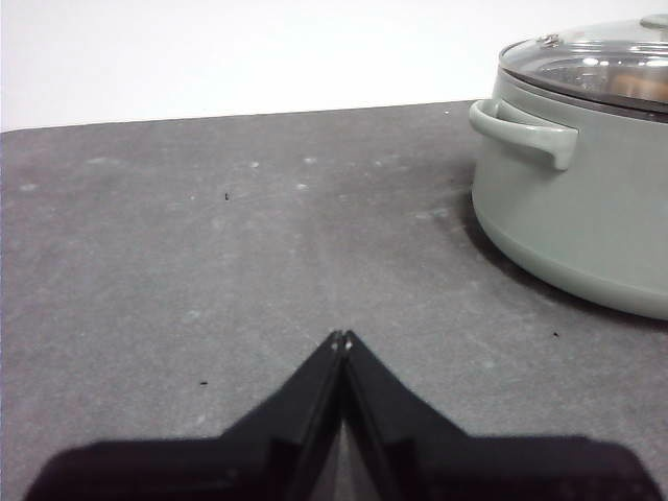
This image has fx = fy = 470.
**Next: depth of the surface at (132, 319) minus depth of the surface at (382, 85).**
-42.9 centimeters.

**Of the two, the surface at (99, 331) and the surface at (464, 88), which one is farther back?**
The surface at (464, 88).

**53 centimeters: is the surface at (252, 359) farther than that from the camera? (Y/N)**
N.

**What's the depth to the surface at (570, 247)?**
30.1 centimeters.

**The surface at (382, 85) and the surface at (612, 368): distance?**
59.0 centimeters.

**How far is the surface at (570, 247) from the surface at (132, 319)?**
29.5 centimeters.

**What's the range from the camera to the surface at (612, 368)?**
28.3 centimeters.

